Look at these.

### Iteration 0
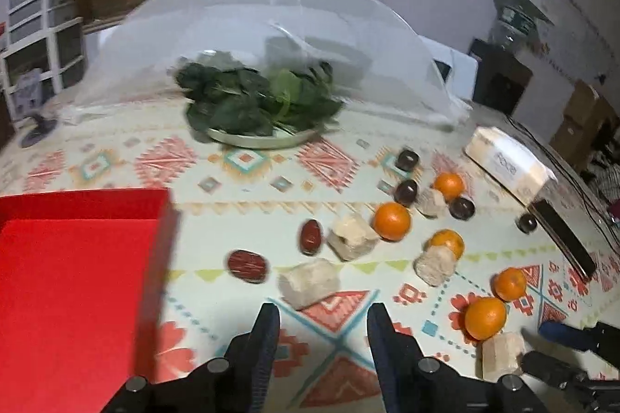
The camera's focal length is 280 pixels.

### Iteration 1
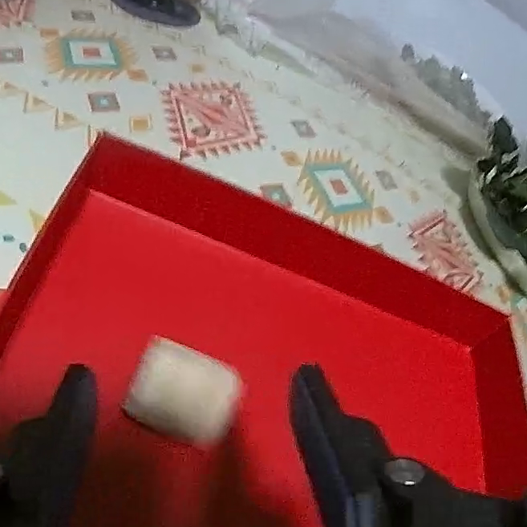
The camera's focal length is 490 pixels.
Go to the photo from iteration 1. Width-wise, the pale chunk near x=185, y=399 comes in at 3.5 cm.
